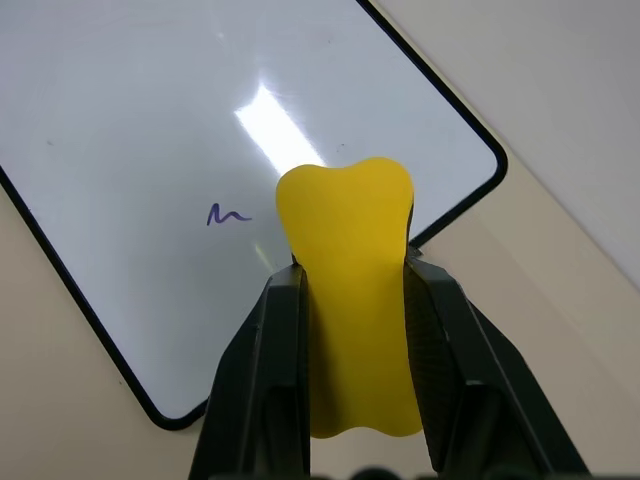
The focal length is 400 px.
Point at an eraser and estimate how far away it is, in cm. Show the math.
Pixel: (356, 289)
Endpoints: (344, 167), (352, 427)
Size in pixels = sqrt((352 - 344)**2 + (427 - 167)**2) = 260 px
Actual size ~ 6.4 cm
Depth = focal length * actual size / size in pixels = 400 * 6.4 / 260 = 9.8 cm
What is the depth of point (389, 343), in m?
0.092
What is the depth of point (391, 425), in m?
0.092
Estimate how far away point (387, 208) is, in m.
0.099
